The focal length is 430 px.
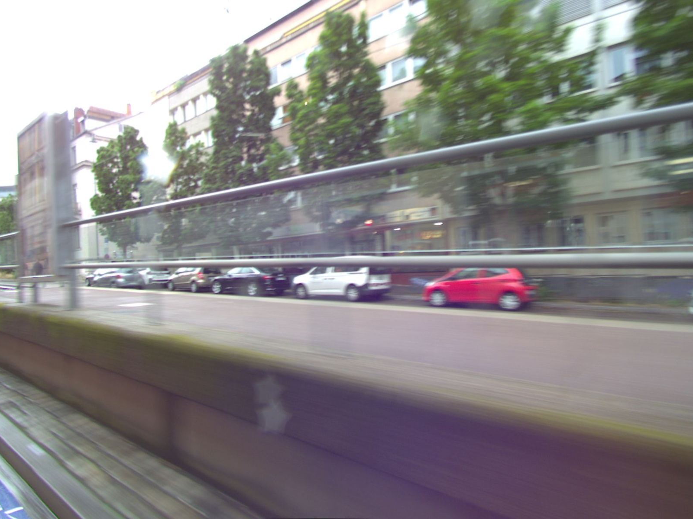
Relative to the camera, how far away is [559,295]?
14.6 meters

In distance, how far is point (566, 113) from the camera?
1483 millimetres

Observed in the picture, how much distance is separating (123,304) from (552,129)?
4806 millimetres

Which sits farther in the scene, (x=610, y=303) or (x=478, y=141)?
(x=610, y=303)

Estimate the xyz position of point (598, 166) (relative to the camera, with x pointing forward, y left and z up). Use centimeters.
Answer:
(1794, -1007, 362)

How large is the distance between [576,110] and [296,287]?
1764cm

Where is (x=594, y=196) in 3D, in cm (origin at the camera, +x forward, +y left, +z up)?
(1782, -983, 246)

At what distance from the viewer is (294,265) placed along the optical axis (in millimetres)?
2270

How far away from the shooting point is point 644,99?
1353 millimetres

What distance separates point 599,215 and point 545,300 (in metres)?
6.07

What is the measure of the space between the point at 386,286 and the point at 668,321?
1450 cm

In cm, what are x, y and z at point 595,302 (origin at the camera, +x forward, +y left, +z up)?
(1407, -779, -133)

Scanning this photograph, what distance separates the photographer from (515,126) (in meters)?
1.54

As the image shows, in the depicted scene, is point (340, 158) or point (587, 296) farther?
point (587, 296)

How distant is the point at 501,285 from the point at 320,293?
728 centimetres

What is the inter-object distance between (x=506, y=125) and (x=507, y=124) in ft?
0.05

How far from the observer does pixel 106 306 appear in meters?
4.77

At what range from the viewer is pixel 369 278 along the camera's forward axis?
54.7 feet

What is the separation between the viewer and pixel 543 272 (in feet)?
64.0

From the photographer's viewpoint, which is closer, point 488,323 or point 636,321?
point 636,321

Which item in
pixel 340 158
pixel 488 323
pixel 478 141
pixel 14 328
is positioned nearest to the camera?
pixel 478 141

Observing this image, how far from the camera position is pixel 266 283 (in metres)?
16.2

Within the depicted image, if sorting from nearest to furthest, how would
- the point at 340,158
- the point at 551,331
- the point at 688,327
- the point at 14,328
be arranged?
the point at 340,158, the point at 688,327, the point at 14,328, the point at 551,331
